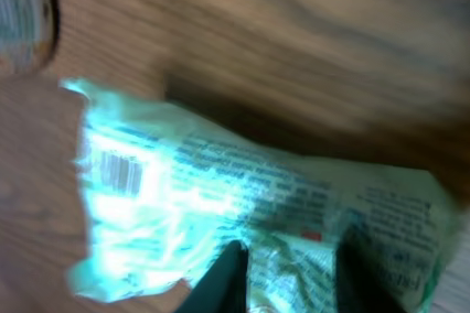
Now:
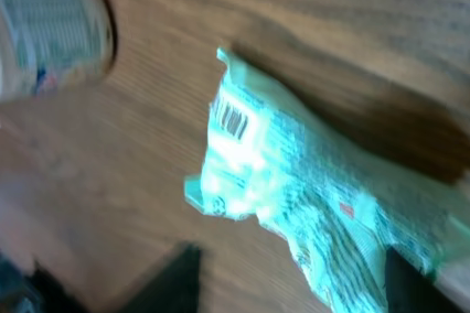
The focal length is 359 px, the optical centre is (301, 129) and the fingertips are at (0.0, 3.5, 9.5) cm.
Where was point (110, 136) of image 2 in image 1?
[52, 142]
